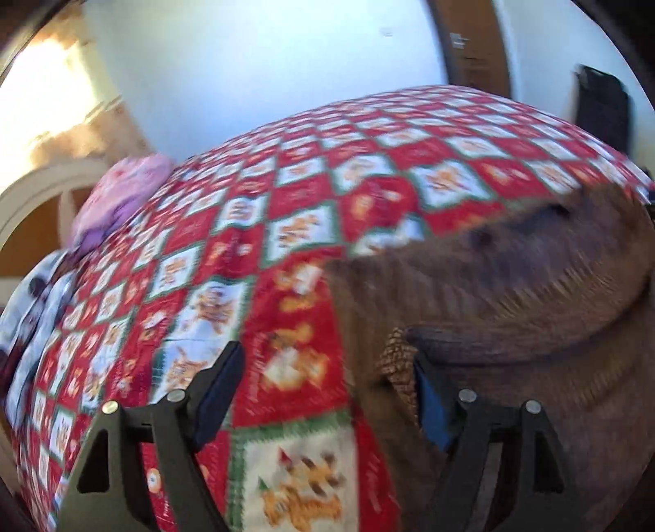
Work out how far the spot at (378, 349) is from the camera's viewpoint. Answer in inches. approx. 5.4 inches
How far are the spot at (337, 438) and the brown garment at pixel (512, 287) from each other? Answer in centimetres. approx. 14.6 centimetres
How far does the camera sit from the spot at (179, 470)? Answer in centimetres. approx. 3.9 centimetres
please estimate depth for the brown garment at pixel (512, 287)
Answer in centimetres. approx. 13.0 centimetres
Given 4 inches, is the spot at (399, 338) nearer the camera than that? no
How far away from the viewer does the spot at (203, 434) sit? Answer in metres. approx. 0.062 metres
